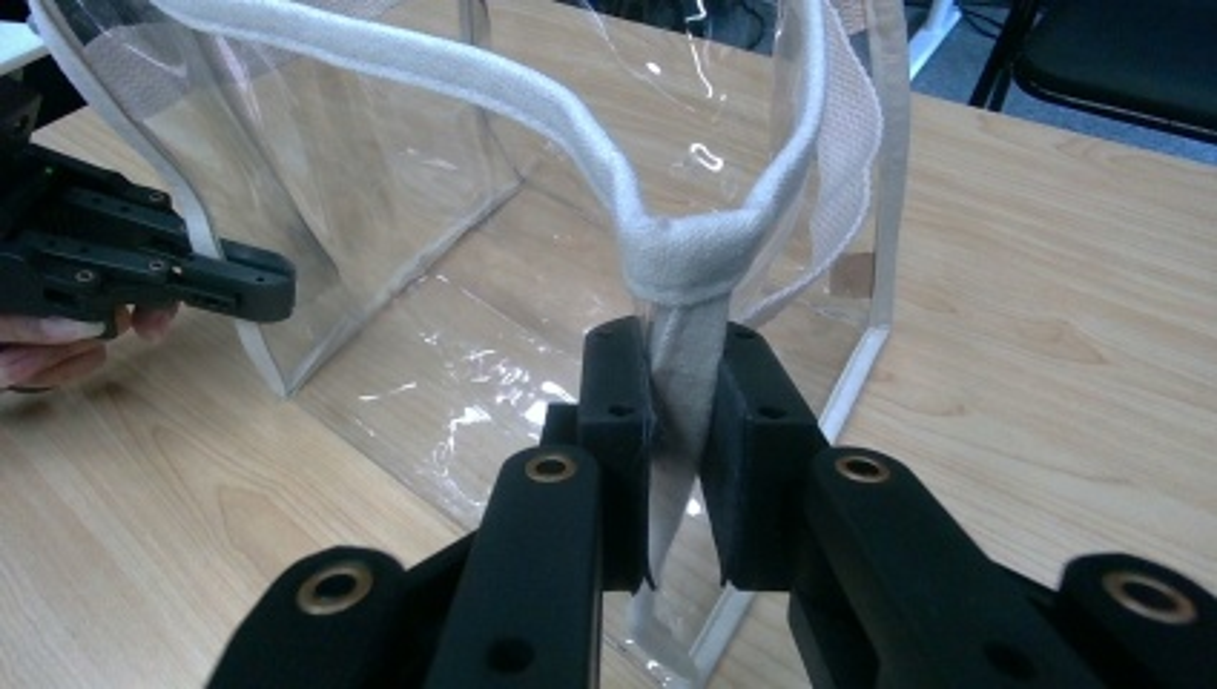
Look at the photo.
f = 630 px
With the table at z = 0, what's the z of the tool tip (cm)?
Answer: 16.3 cm
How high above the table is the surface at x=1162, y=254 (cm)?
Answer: 0.0 cm
